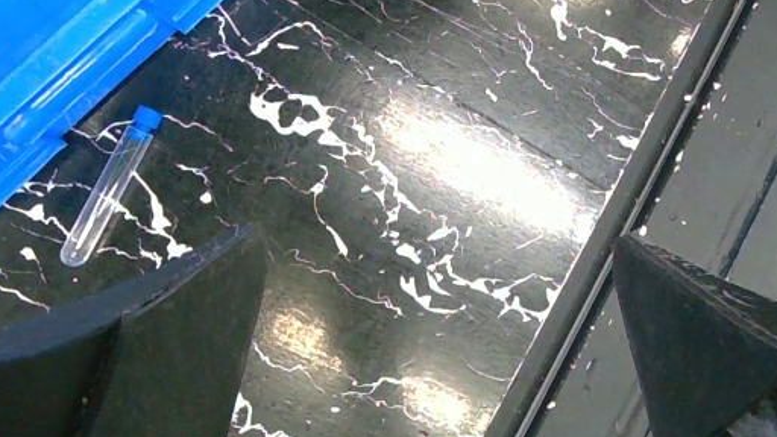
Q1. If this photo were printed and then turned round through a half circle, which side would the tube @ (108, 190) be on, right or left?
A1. right

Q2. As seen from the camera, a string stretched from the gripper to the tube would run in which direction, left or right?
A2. left

